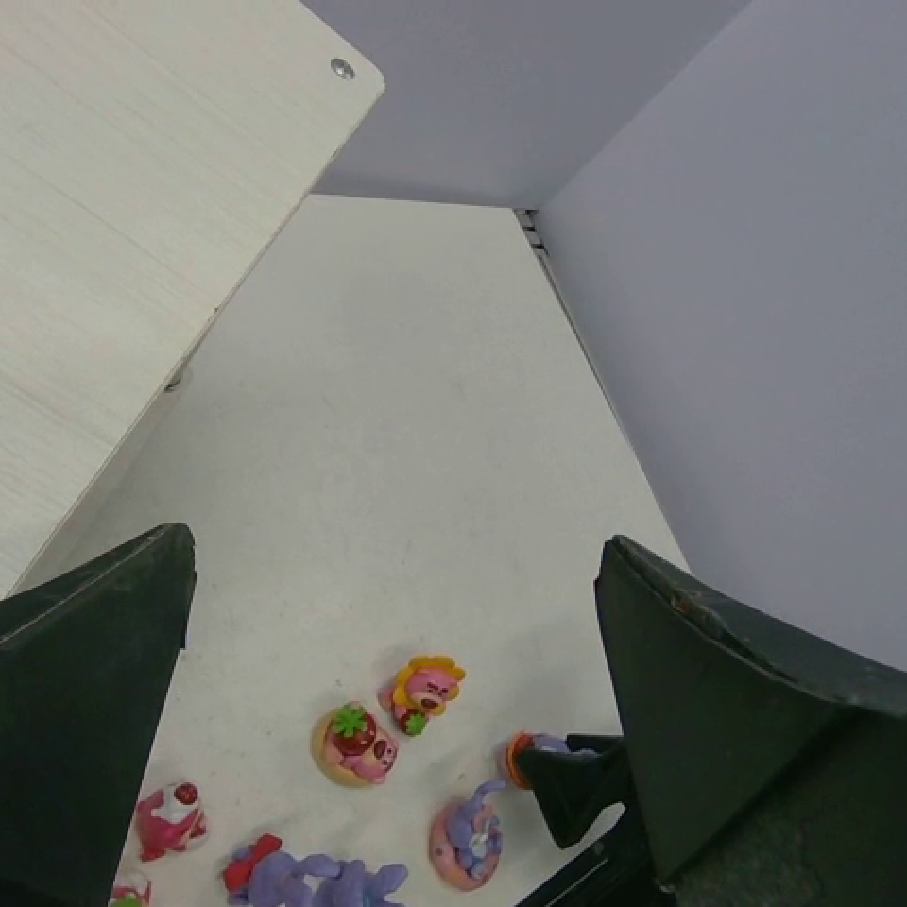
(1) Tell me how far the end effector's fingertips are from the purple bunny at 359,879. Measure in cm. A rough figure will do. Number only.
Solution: 42
